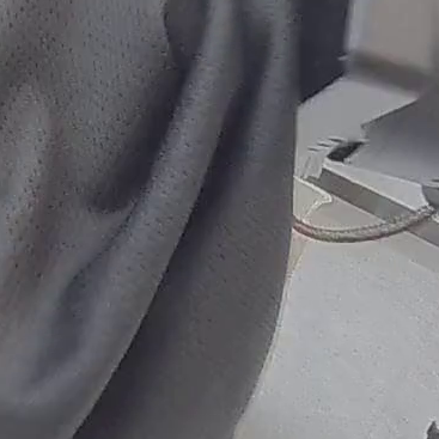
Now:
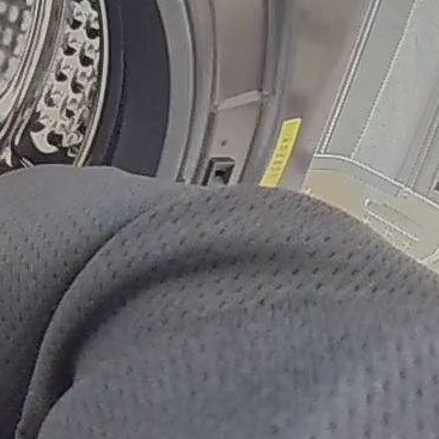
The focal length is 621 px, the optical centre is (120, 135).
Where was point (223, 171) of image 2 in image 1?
hidden
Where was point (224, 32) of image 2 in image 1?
out of view
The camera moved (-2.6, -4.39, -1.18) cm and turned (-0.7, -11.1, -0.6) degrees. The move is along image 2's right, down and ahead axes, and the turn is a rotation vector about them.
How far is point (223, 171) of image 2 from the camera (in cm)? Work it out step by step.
Same point in image 1: hidden, so can't triangulate
Estimated depth ≈ 38.7 cm
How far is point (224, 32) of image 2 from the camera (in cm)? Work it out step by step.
Same point in image 1: out of view, so can't triangulate
Estimated depth ≈ 33.7 cm
